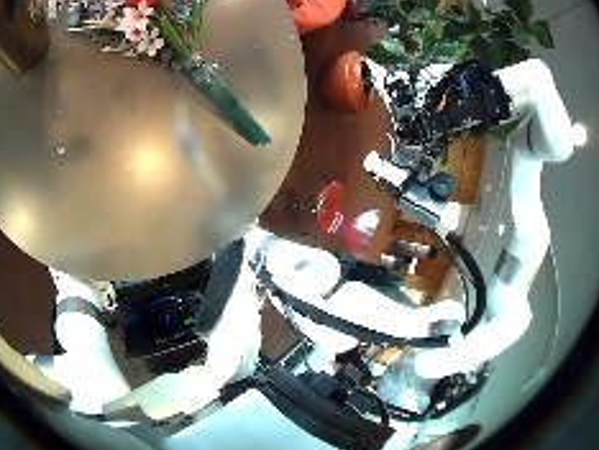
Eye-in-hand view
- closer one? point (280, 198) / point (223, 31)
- point (223, 31)
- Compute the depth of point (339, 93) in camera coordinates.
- 151.3 centimetres
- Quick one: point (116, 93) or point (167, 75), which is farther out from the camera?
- point (167, 75)
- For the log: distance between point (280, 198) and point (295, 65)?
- 131.8 centimetres
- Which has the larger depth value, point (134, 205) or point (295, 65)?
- point (295, 65)
